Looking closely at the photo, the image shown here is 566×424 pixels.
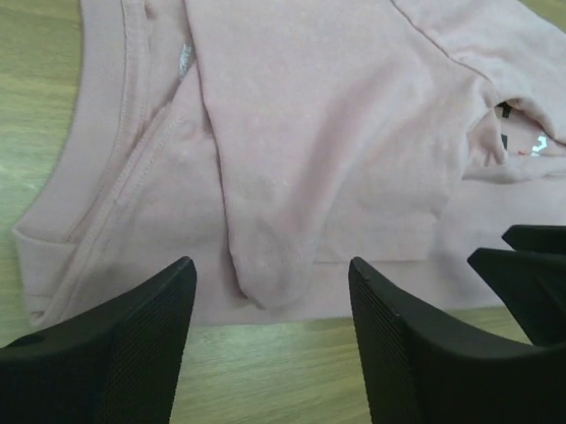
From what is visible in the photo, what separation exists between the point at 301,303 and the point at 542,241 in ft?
0.481

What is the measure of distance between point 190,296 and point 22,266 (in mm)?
74

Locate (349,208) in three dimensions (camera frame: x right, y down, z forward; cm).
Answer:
(4.0, -0.2, 23.8)

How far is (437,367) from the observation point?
0.063 m

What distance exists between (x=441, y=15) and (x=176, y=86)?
0.661ft

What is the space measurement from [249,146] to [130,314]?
0.131 metres

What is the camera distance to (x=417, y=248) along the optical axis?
0.858 feet

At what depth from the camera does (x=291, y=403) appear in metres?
0.217

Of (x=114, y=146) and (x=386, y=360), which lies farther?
(x=114, y=146)

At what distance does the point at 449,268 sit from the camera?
27.4 cm

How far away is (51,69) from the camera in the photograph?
0.168 meters

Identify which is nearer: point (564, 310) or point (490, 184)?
point (564, 310)

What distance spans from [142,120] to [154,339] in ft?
0.373

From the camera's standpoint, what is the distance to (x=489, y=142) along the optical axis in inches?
10.62

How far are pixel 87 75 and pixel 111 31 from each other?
2.4 centimetres

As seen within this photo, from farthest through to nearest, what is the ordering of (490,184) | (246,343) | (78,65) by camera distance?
1. (490,184)
2. (246,343)
3. (78,65)

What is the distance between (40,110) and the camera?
0.165 m

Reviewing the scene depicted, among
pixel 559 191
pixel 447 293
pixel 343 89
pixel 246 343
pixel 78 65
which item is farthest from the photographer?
pixel 559 191

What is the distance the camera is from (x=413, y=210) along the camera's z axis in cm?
26.1

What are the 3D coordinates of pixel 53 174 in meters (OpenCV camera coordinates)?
(-0.096, -0.016, 0.166)

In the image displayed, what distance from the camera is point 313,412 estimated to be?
0.223 metres

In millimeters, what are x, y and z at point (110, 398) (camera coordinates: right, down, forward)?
(-35, 38, 80)

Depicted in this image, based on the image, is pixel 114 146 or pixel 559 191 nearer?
pixel 114 146
